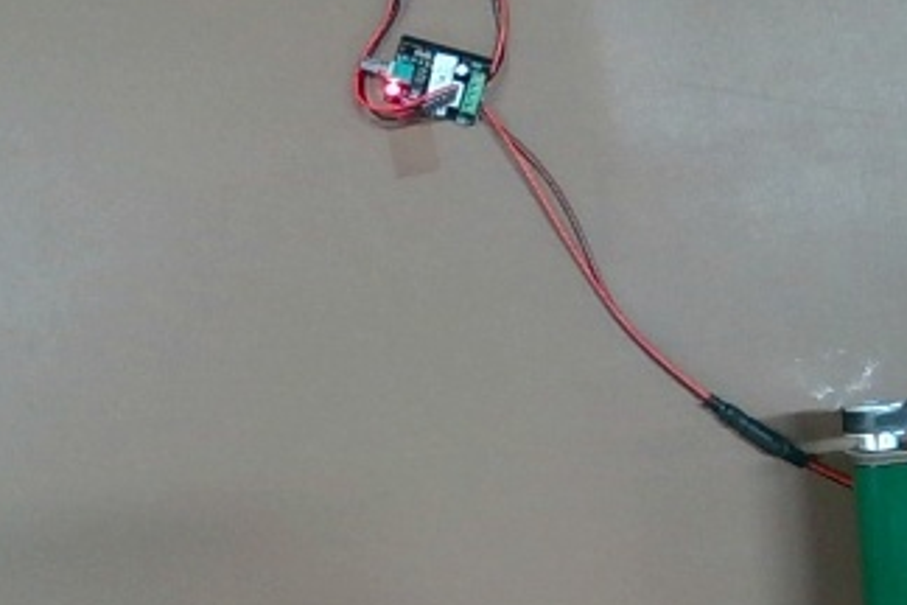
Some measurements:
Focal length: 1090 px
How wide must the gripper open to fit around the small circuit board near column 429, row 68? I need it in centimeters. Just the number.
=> 3.4
